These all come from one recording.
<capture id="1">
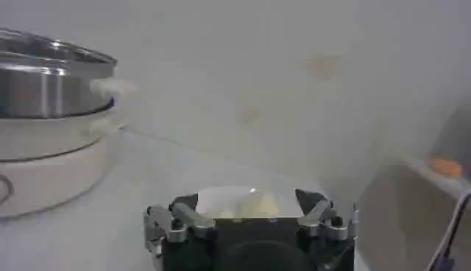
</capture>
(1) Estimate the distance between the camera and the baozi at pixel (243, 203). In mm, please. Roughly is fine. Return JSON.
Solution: {"value_mm": 487}
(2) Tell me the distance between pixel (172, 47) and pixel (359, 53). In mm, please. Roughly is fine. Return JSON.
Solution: {"value_mm": 477}
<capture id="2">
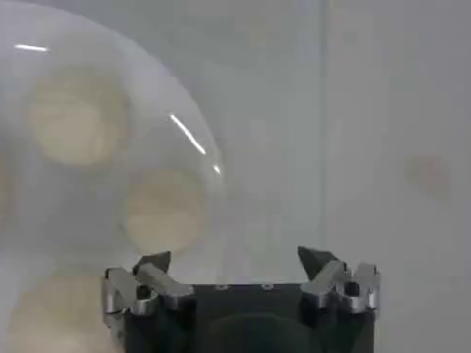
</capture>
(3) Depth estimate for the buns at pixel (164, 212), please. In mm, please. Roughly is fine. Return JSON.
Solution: {"value_mm": 304}
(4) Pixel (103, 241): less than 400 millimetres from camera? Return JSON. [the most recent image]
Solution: {"value": true}
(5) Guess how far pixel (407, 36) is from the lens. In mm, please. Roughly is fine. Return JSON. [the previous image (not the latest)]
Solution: {"value_mm": 586}
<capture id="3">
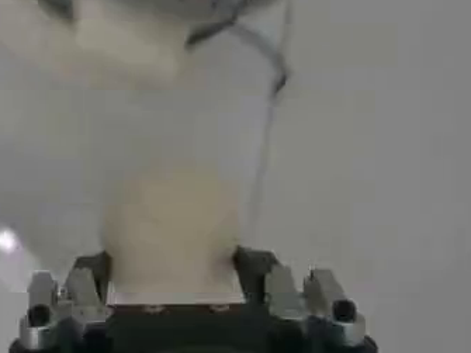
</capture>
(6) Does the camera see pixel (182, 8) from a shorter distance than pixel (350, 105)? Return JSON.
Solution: {"value": true}
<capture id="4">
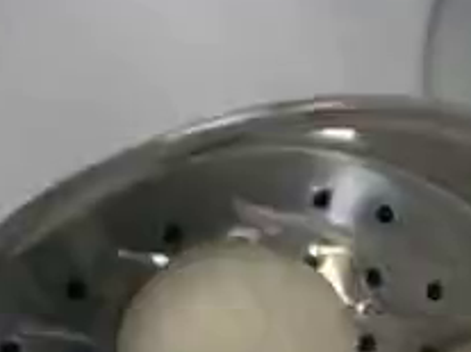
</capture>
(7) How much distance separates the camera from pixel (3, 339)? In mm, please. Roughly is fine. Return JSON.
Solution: {"value_mm": 224}
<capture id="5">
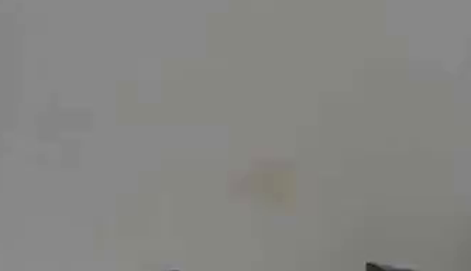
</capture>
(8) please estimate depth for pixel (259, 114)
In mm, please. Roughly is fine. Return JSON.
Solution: {"value_mm": 628}
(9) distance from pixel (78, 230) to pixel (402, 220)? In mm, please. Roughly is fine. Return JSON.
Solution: {"value_mm": 448}
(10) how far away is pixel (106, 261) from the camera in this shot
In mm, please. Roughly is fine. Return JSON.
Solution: {"value_mm": 603}
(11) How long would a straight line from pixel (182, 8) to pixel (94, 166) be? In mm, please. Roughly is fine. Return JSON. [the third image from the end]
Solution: {"value_mm": 227}
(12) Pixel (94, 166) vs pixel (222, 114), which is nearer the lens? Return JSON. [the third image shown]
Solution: {"value": "pixel (94, 166)"}
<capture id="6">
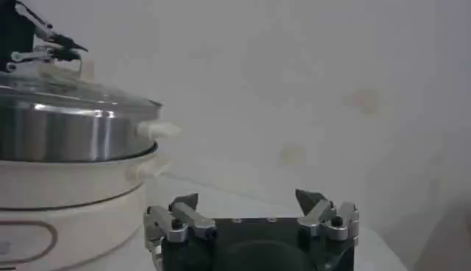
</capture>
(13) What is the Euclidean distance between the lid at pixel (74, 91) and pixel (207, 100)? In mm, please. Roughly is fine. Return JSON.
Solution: {"value_mm": 372}
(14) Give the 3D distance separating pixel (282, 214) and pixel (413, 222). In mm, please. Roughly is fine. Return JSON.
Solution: {"value_mm": 344}
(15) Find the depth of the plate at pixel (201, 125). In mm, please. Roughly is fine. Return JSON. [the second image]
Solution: {"value_mm": 325}
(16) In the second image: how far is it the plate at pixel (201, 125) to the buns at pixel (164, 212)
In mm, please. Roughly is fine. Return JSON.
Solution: {"value_mm": 97}
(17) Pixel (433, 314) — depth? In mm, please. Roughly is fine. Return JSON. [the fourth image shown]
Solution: {"value_mm": 267}
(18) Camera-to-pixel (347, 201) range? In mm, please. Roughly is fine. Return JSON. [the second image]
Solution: {"value_mm": 427}
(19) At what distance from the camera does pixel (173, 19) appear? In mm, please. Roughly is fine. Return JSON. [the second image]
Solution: {"value_mm": 335}
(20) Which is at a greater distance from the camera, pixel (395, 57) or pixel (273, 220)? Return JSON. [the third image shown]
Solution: {"value": "pixel (395, 57)"}
